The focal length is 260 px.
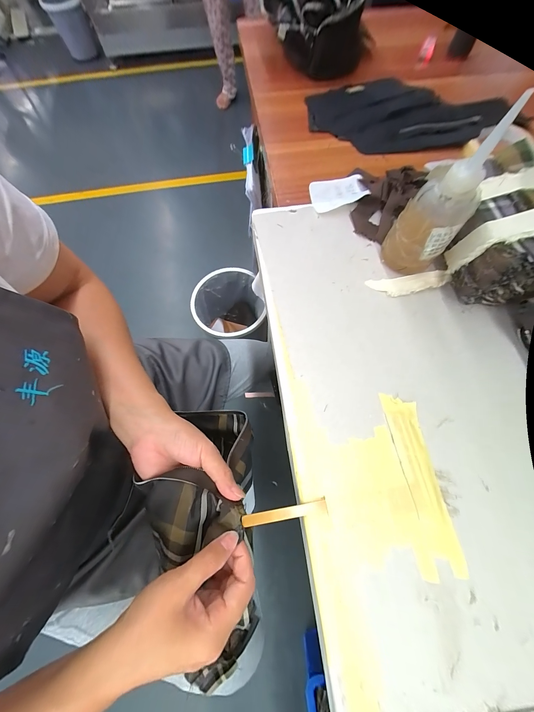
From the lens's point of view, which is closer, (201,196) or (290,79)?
(290,79)

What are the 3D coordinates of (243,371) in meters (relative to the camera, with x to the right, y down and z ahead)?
(-0.050, 0.034, 0.551)

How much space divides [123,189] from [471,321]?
1.700 metres

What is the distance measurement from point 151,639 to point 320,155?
608mm

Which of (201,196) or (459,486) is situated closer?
(459,486)

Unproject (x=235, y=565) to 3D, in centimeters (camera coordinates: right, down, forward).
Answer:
(-2.7, 18.1, 22.1)

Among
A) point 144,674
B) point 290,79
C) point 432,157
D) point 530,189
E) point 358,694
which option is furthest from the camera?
point 290,79

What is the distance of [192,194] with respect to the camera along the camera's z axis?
4.499 ft

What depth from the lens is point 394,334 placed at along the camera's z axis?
1.025 feet

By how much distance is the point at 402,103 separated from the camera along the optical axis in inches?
17.57

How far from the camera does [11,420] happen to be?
0.169m

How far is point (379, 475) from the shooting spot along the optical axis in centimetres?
25.2

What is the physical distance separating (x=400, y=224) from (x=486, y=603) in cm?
37.7

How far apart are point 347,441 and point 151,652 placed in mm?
220

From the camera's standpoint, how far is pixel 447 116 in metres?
0.438

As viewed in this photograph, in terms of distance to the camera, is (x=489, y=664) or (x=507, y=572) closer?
(x=489, y=664)

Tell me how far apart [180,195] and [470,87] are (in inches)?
49.90

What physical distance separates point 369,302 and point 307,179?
0.228 m

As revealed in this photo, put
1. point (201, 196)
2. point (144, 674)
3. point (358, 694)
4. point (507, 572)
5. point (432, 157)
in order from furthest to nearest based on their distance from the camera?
point (201, 196) > point (432, 157) > point (507, 572) > point (358, 694) > point (144, 674)

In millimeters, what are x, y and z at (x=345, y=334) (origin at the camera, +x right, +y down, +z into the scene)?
(97, -27, 316)

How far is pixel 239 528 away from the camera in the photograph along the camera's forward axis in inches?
9.18

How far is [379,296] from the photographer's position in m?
0.330

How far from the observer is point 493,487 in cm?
25.1
